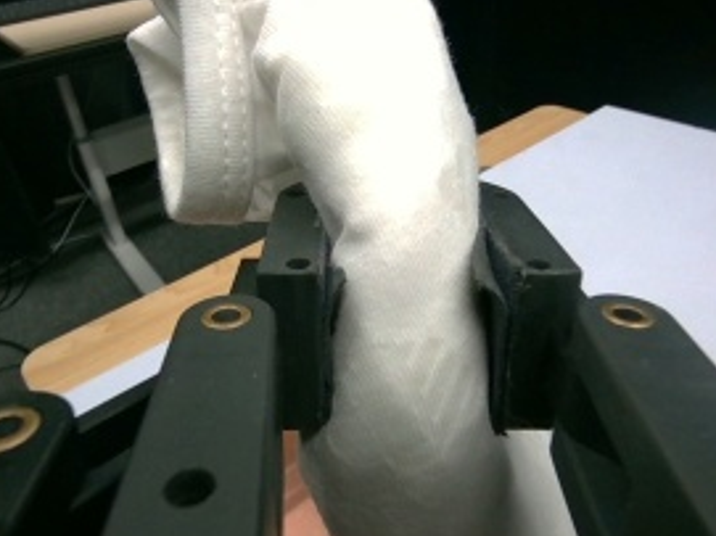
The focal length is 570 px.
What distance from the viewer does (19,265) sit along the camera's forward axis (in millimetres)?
1896

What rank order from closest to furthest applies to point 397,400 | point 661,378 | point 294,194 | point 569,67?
1. point 661,378
2. point 397,400
3. point 294,194
4. point 569,67

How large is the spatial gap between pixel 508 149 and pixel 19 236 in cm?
152.3

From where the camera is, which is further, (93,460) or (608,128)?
(608,128)

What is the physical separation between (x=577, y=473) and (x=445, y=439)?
20 millimetres

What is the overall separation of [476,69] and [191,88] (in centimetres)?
172.0

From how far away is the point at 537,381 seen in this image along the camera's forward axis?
87 mm

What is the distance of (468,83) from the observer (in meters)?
1.742

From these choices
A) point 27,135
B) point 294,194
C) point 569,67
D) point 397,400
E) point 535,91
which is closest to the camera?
point 397,400

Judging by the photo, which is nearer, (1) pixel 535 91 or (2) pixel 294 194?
(2) pixel 294 194

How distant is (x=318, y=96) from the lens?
0.300 ft

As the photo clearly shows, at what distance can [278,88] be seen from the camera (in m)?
0.096

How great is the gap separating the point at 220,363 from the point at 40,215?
7.488 feet

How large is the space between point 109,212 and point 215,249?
353 millimetres

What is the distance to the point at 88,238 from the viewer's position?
199.4 cm

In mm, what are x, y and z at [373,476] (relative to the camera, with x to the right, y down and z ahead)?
(2, 32, 89)

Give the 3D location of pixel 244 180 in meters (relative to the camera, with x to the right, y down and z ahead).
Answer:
(-0.022, -0.017, 0.111)

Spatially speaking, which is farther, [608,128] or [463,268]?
[608,128]

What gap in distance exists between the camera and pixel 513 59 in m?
1.505

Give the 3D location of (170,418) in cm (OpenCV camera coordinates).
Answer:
(-1.9, 1.5, 5.8)

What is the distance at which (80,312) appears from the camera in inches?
66.02

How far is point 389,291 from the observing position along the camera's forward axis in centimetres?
8.9

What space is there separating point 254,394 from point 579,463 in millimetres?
45
